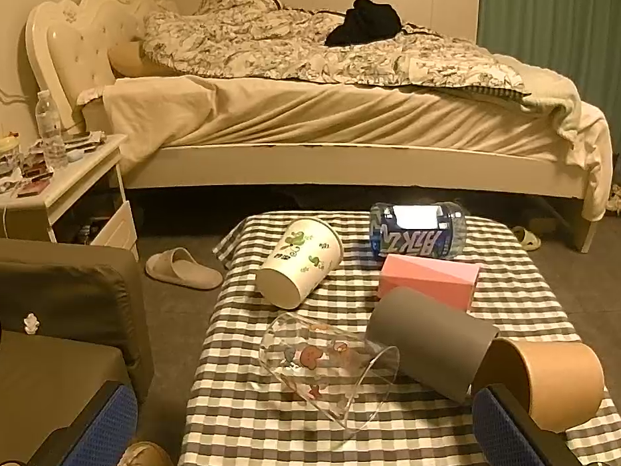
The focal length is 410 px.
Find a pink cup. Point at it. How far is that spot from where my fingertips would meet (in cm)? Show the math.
Where the fingertips would meet: at (303, 376), depth: about 13.1 cm
Pink cup: at (429, 280), depth: about 38.9 cm
Ahead = object depth - fingertip depth = 38.9 - 13.1 = 25.8 cm
Right of the fingertips: about 12.3 cm
Down from the fingertips: about -2.4 cm
Straight-line distance = sqrt(ahead^2 + right^2 + down^2) = sqrt(25.8^2 + 12.3^2 + (-2.4)^2) = 28.7 cm
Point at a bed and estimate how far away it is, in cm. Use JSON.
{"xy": [352, 100], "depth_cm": 121.7}
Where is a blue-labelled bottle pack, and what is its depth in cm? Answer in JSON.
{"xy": [419, 227], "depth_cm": 46.4}
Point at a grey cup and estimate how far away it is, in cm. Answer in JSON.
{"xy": [429, 343], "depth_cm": 31.4}
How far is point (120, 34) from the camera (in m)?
1.49
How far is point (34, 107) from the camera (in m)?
1.15
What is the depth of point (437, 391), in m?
0.32
